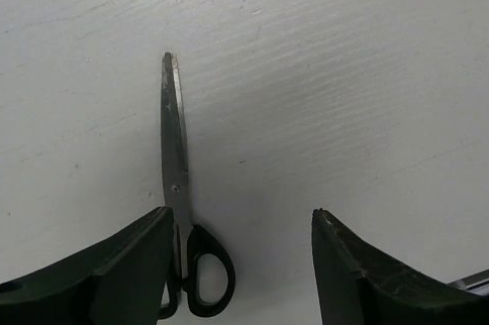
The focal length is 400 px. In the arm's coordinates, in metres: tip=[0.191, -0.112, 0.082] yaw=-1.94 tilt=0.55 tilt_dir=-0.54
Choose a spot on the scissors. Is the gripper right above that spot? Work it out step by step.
Scissors: pixel (194, 241)
Spot straight below the gripper: (232, 157)
Gap right in the picture ≈ -0.023 m
Gap up in the picture ≈ -0.049 m
Picture right, in the arm's axes = (cos(yaw), sin(yaw)) = (cos(-1.94), sin(-1.94)) = (-0.361, -0.933)
Picture up, in the arm's axes = (-sin(yaw), cos(yaw)) = (0.933, -0.361)
Move = gap right × picture right + gap up × picture up = -0.023 × (-0.361, -0.933) + (-0.049) × (0.933, -0.361) = (-0.037, 0.039) m
Target = tip + move = (0.191, -0.112) + (-0.037, 0.039) = (0.154, -0.073) m
Distance to move = √((-0.037)² + 0.039²) = 0.054 m
Lined up (within 0.02 m)? 0.054 ≥ 0.02, so no
